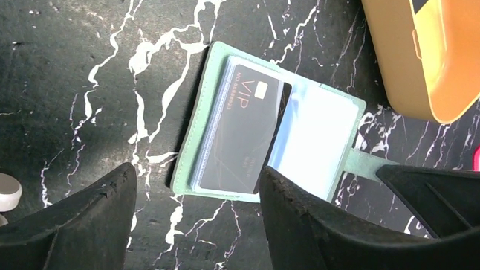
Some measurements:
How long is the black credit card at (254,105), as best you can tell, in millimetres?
86 millimetres
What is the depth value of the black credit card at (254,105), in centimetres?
22.3 centimetres
